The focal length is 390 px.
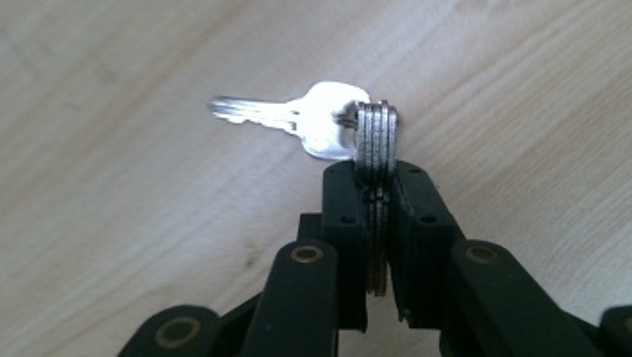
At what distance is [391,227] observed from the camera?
0.093 metres

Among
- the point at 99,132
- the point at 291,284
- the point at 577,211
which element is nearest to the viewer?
the point at 291,284

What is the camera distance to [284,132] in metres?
0.127

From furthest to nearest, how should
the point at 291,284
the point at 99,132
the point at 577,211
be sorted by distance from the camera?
the point at 99,132 > the point at 577,211 > the point at 291,284

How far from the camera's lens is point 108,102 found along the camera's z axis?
0.444 ft

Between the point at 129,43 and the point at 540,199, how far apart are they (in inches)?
5.70

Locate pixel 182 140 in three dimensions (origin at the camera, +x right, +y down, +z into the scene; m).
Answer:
(-0.044, -0.013, 0.132)

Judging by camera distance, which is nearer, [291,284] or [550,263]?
[291,284]

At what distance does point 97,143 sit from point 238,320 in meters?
0.098

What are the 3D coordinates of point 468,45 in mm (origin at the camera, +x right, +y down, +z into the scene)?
(49, -42, 121)

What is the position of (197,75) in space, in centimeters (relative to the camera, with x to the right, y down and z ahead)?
(-4.0, -3.5, 13.1)

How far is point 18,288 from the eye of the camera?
0.138m

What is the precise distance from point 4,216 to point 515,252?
0.172 meters

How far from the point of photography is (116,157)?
13.4cm

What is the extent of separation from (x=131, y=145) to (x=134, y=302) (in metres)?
0.053

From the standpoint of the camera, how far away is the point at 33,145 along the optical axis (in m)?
0.138

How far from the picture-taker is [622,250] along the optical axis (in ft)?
0.372

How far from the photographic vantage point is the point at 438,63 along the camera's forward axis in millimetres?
122

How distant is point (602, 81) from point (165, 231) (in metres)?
0.148

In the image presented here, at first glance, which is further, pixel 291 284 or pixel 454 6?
pixel 454 6

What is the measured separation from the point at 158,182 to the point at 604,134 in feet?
0.472

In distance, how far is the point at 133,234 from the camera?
133mm

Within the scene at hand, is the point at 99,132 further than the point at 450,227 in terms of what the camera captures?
Yes
